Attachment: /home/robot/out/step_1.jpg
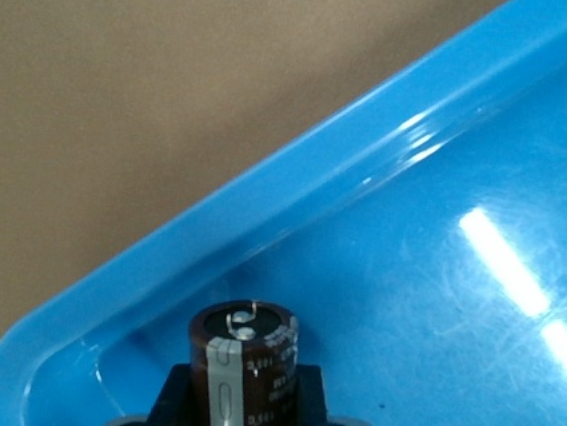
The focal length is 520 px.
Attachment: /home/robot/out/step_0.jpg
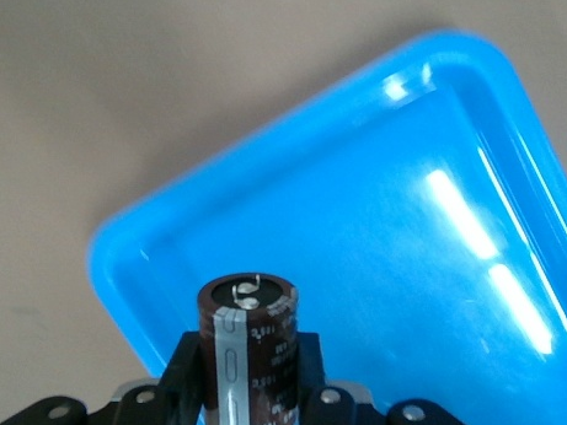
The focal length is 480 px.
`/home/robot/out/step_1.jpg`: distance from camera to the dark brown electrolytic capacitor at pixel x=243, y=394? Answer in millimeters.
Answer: About 132mm.
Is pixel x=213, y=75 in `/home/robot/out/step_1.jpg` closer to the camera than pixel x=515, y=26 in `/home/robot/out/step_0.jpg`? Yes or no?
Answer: Yes.
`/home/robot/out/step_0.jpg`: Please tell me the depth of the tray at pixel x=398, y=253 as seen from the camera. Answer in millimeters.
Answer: About 291mm.
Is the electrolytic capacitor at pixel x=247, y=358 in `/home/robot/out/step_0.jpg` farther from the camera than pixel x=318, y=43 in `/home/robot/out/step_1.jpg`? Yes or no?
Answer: No.
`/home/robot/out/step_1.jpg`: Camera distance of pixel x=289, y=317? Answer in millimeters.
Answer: About 142mm.
